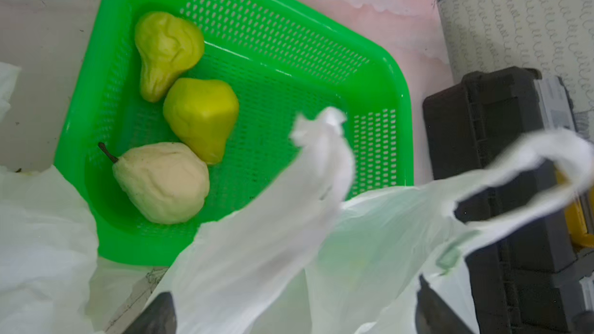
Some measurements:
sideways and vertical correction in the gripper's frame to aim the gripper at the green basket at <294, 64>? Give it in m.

0.002 m to the left, 0.042 m down

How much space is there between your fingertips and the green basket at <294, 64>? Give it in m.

Around 0.368 m

